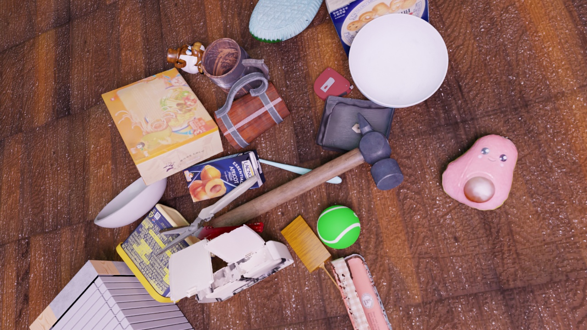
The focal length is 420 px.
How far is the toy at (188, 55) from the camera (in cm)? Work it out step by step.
Opposite edges: (167, 50), (205, 50)
True size ≈ 7.1 cm
Apparent size = 205 - 167 = 38 px
Depth = focal length * true size / apparent size = 420 * 7.1 / 38 = 78.5 cm
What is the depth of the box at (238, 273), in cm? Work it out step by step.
Opposite edges: (170, 299), (285, 245)
True size ≈ 18.6 cm
Apparent size = sqrt((285 - 170)^2 + (299 - 245)^2) = 127 px
Depth = focal length * true size / apparent size = 420 * 18.6 / 127 = 61.5 cm
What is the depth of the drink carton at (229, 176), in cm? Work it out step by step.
Opposite edges: (187, 184), (261, 167)
True size ≈ 13.1 cm
Apparent size = sqrt((261 - 187)^2 + (184 - 167)^2) = 76 px
Depth = focal length * true size / apparent size = 420 * 13.1 / 76 = 72.4 cm
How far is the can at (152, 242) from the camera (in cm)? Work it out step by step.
Opposite edges: (188, 222), (136, 277)
True size ≈ 12.9 cm
Apparent size = sqrt((188 - 136)^2 + (277 - 222)^2) = 76 px
Depth = focal length * true size / apparent size = 420 * 12.9 / 76 = 71.3 cm
